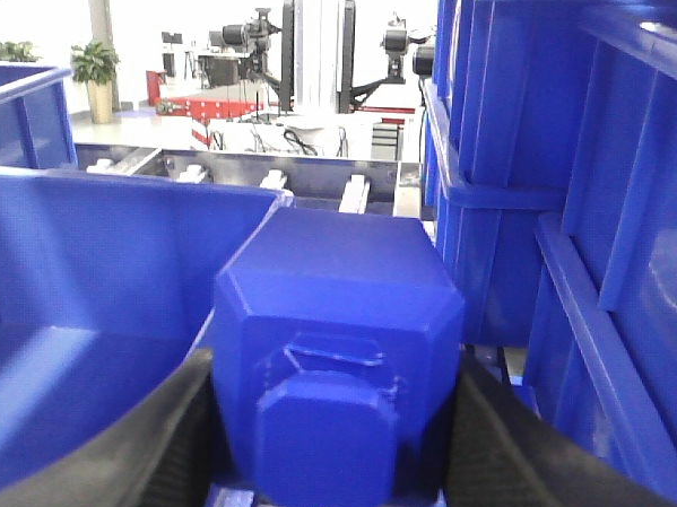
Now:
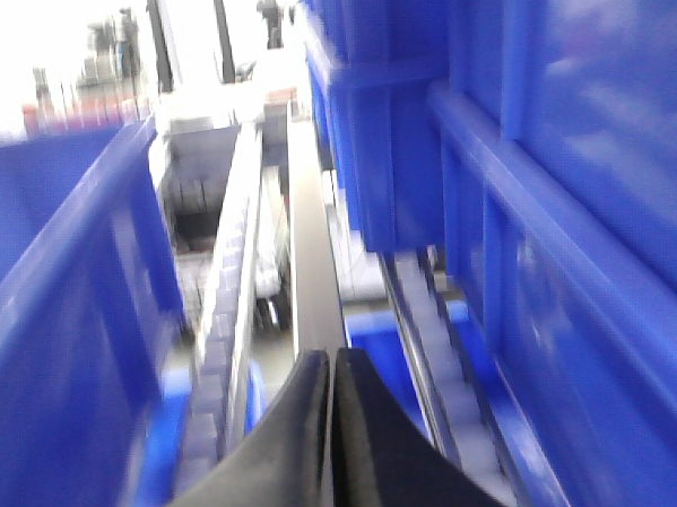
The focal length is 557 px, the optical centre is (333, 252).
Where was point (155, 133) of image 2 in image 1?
[292, 210]
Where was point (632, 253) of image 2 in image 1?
out of view
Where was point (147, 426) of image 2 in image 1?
hidden
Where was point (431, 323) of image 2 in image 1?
hidden
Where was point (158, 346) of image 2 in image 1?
hidden
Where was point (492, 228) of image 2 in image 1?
[571, 375]
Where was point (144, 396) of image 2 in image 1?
hidden
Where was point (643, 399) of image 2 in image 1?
out of view
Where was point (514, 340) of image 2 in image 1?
hidden
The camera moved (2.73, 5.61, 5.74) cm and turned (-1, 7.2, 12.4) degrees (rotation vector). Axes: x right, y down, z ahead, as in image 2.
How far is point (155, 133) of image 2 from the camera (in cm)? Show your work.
In image 1: (292, 210)
Lens distortion: small
Without the rotation = (292, 210) rotated by (1, -7.2, -12.4) degrees = (212, 217)
Parallax in y = 217 − 133 = 84 px
Pixels from centre = 217 − 252 = -35 px
Depth = (focal length × move down − pixels from centre × move ahead) / parallax = (557 × 5.61 − (-35) × 5.74) / 84 = (3124.77 − (-200.9)) / 84 = 3325.67 / 84 = 39.6 cm
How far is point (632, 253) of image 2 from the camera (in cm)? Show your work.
In image 1: out of view, so can't triangulate
Depth ≈ 19.6 cm
